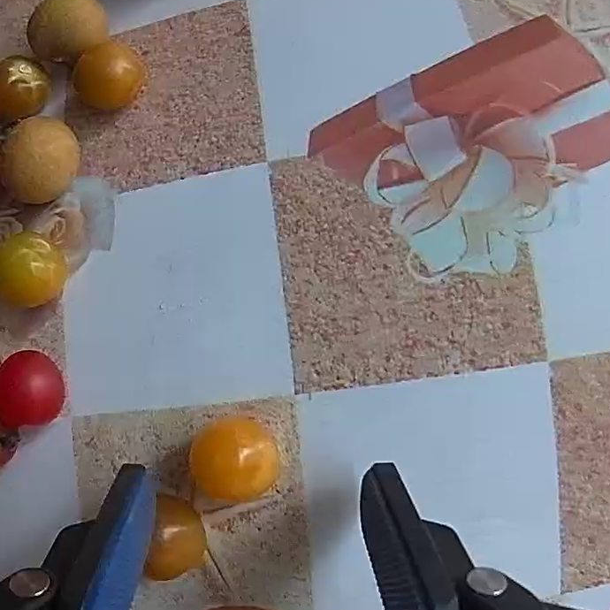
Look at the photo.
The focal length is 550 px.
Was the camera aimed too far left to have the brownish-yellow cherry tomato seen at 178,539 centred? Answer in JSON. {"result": "no"}
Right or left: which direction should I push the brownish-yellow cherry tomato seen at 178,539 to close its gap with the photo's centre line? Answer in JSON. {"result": "right"}
